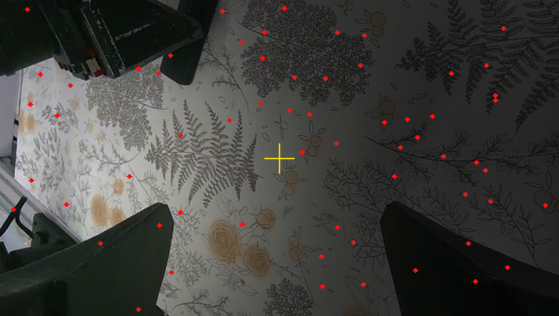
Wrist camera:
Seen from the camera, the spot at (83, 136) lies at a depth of 51.4 centimetres.
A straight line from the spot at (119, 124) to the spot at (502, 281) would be 45.3 centimetres long.
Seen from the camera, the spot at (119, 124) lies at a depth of 46.4 centimetres.
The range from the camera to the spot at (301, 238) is 31.9 centimetres.
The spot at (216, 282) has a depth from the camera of 38.0 centimetres.
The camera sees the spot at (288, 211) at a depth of 32.6 centimetres.
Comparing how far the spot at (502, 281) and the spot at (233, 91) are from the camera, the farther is the spot at (233, 91).
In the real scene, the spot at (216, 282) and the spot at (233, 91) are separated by 17.8 centimetres, point to point.
